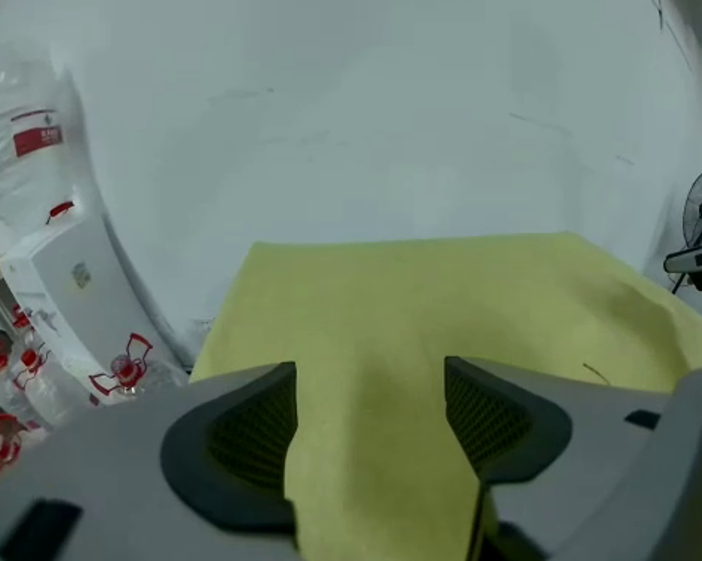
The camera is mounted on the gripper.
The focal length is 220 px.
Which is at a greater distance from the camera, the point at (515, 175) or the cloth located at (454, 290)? The point at (515, 175)
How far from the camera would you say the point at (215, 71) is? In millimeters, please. 341mm
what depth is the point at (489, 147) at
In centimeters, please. 50cm
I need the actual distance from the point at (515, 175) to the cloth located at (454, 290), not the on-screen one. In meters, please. 0.56m
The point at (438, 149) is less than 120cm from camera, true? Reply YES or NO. YES
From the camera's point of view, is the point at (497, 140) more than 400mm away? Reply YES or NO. YES
